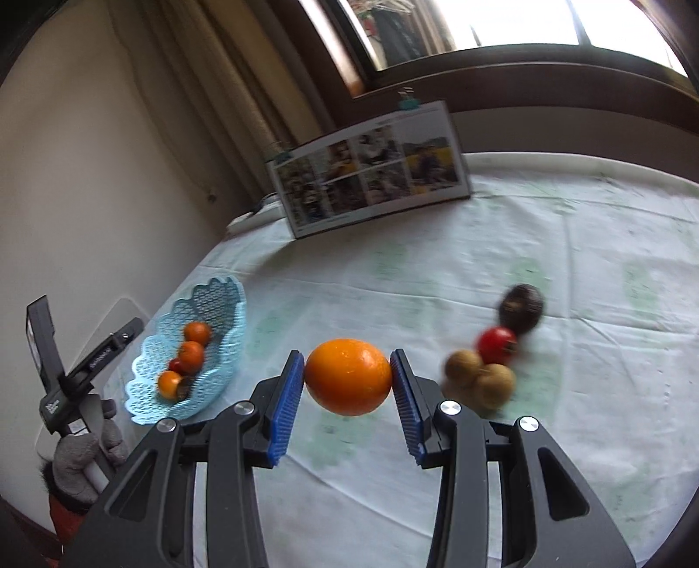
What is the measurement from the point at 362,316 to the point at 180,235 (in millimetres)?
842

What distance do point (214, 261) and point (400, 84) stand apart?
26.47 inches

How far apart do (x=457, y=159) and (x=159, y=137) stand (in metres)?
0.95

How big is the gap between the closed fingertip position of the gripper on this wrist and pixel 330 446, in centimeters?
9.0

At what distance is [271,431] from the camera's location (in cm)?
6.8

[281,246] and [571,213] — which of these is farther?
[281,246]

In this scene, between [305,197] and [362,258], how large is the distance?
0.522ft

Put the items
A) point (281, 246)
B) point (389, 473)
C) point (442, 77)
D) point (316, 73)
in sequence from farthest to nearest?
point (316, 73)
point (442, 77)
point (281, 246)
point (389, 473)

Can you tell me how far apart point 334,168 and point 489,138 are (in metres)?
0.46

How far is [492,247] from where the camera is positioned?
0.25 m

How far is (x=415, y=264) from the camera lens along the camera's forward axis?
28.0 centimetres

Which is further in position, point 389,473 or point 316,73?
point 316,73

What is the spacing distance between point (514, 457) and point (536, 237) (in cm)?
25.1

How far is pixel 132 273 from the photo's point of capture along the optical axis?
0.68 meters

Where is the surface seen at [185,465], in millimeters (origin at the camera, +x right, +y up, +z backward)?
(-49, -54, -57)

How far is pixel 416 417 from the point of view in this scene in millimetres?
74

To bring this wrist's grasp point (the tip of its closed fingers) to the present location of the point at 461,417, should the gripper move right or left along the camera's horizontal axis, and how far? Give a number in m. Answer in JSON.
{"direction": "right", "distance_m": 0.033}

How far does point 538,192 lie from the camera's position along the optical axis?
27.1cm

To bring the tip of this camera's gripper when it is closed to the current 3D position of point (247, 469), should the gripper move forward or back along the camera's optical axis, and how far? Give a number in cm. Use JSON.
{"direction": "back", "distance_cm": 7.4}

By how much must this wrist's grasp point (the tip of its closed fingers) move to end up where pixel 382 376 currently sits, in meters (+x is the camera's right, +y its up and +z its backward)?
(0.014, 0.000, 0.022)

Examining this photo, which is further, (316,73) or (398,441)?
(316,73)

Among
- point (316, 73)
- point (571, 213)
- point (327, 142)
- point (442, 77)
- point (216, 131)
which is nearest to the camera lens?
point (571, 213)

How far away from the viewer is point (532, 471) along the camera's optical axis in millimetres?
43

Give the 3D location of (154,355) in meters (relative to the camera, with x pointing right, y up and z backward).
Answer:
(-0.279, -0.098, -0.308)

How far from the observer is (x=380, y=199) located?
1.226 ft

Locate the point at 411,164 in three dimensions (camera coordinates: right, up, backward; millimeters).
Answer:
(89, 171, -335)

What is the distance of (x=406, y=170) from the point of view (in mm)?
342
